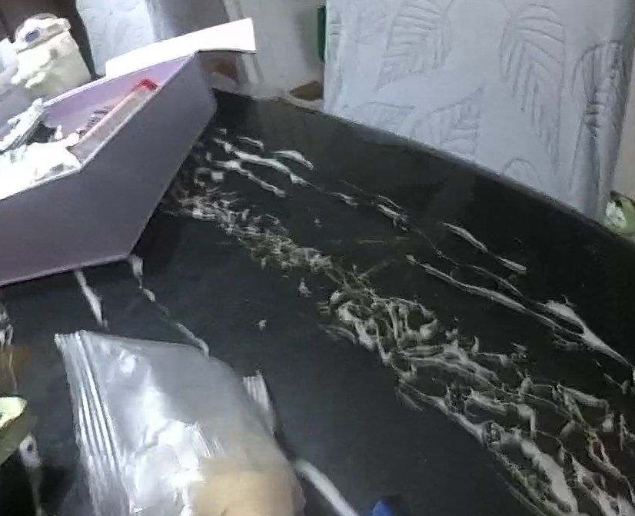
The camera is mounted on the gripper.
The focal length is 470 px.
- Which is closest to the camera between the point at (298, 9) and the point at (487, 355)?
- the point at (487, 355)
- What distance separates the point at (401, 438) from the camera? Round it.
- 13 centimeters
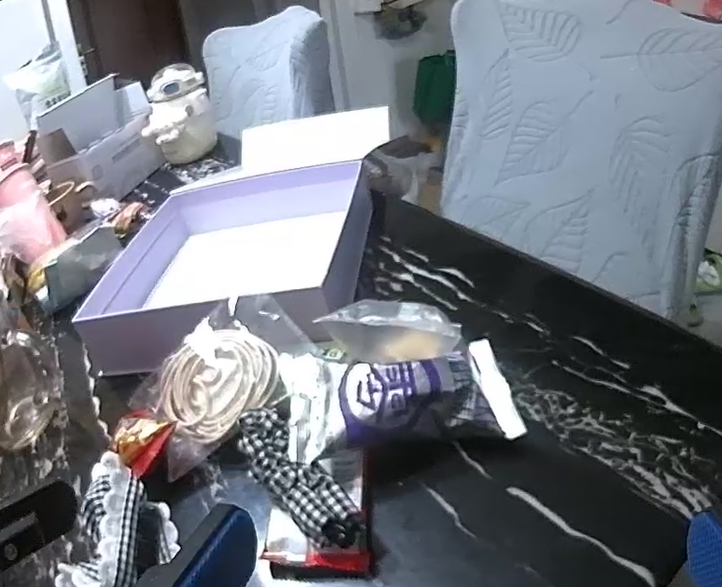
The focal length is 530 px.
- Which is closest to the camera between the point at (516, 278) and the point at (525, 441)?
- the point at (525, 441)
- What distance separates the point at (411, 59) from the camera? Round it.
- 225 centimeters
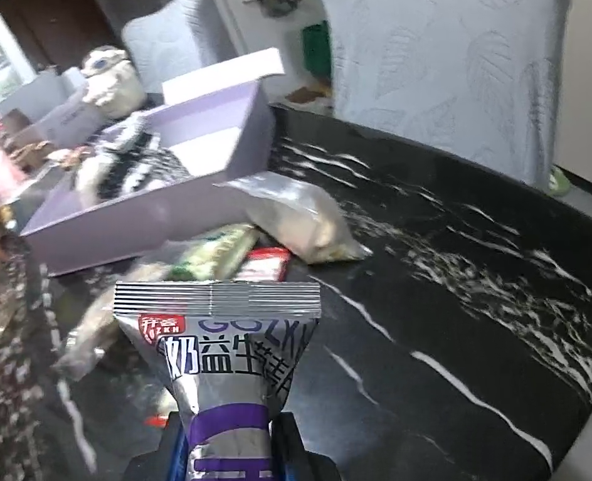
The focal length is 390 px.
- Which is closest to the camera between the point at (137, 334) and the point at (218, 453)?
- the point at (218, 453)
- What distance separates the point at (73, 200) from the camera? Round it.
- 38 centimeters
